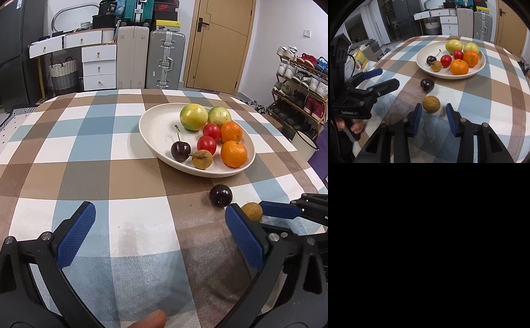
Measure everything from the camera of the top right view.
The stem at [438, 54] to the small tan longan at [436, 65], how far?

2.9 inches.

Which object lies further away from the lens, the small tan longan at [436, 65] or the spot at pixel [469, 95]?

The small tan longan at [436, 65].

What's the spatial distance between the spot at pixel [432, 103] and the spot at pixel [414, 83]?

3.6 inches.

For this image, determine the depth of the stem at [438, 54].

9.3 inches.

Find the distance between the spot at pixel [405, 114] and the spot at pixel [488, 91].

7.4 inches.

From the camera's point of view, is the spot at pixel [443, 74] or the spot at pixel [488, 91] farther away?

The spot at pixel [443, 74].

